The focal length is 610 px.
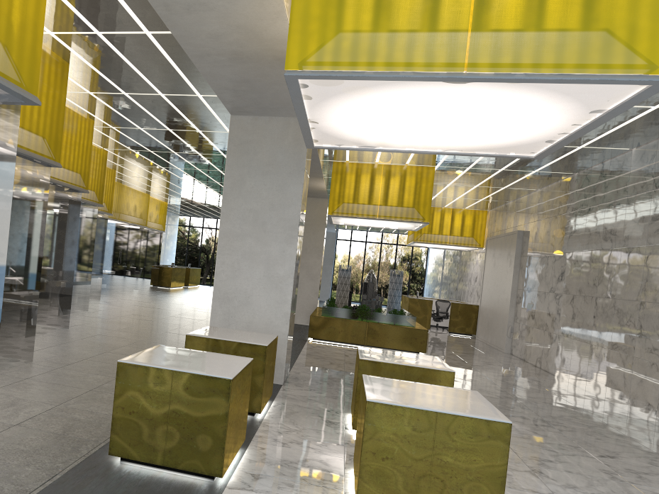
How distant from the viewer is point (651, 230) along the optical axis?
15030 mm

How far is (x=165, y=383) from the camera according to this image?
20.4 feet

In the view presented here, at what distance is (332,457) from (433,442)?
7.09ft

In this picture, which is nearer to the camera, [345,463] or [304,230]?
[345,463]

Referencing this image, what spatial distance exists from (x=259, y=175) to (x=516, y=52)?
7321mm

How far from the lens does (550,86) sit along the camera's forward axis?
5.95 metres

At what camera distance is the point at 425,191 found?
2021cm

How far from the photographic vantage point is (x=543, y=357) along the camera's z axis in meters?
20.9

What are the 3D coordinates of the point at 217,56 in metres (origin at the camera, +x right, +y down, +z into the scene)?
(-1.62, -2.83, 8.92)

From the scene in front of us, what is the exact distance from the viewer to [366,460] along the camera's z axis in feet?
20.2

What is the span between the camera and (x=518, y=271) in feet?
81.3

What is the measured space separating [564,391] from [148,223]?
26.5 m

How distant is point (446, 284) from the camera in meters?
40.8

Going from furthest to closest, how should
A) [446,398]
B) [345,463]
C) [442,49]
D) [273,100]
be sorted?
[273,100] > [345,463] > [446,398] > [442,49]

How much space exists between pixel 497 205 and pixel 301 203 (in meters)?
18.1

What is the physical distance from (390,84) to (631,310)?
11.5 meters

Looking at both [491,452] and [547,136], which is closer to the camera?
[491,452]

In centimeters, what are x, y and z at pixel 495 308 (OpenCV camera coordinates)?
(641, 251, 2688)

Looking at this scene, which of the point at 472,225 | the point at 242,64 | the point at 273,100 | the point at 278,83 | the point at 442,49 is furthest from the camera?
the point at 472,225

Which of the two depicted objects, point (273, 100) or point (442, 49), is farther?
point (273, 100)

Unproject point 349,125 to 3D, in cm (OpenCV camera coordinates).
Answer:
(22, -147, 771)

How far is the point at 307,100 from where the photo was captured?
6.66 meters

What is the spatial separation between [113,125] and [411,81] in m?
12.7
